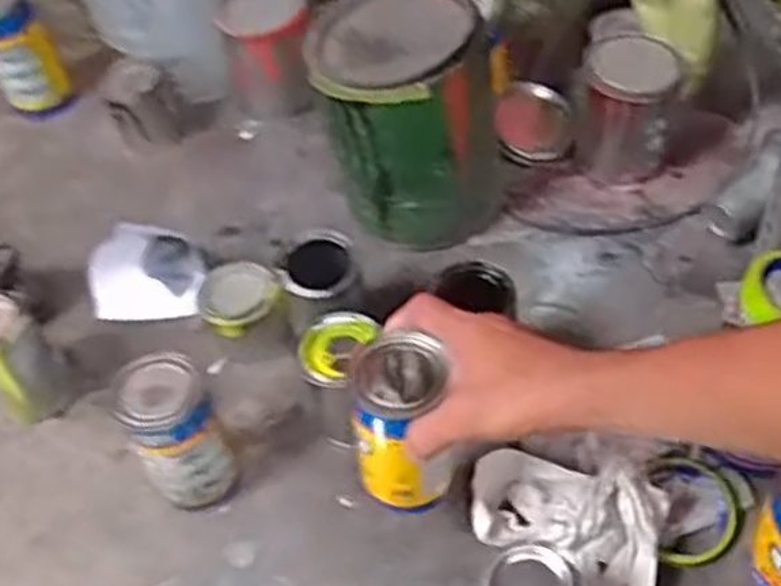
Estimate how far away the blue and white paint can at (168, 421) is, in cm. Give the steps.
Edges: (140, 357), (215, 506)
Actual size ≈ 13.6 cm
Size in the image = √((215 − 140)² + (506 − 357)²) = 167 px
Focal length ≈ 920 px
Depth = focal length × actual size ÷ size in the image = 920 × 13.6 ÷ 167 = 74.9 cm
